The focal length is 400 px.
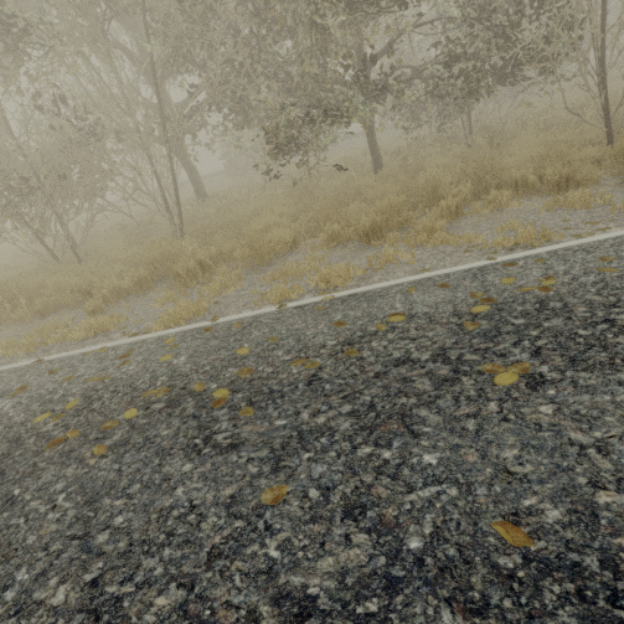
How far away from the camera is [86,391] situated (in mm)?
3559

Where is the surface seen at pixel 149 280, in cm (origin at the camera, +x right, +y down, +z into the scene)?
(-295, -55, 711)

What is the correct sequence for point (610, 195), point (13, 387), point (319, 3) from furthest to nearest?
point (319, 3)
point (610, 195)
point (13, 387)

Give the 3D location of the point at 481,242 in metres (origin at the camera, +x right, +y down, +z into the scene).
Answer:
(2.16, -0.87, 5.20)

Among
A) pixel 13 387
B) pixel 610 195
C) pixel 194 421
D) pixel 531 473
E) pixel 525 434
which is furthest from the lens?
pixel 610 195

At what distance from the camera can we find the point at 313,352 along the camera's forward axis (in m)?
3.23

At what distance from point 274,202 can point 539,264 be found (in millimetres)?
7475

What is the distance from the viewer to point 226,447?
7.74 ft

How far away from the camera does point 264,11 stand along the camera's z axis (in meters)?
7.79

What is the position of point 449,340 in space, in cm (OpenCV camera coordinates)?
(100, 21, 292)

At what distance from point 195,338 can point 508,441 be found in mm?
3161

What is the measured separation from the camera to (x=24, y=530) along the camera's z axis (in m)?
2.10

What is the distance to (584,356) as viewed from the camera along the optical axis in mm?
2400

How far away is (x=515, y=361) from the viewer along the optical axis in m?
2.51

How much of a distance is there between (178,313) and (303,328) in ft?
7.33

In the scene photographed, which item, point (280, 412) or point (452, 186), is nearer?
point (280, 412)

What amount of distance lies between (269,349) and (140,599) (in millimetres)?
2114

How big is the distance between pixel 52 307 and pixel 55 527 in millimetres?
6531

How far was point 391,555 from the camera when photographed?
5.08ft

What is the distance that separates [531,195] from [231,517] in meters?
6.90

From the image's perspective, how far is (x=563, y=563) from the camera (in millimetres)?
1394

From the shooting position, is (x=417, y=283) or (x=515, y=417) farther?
(x=417, y=283)
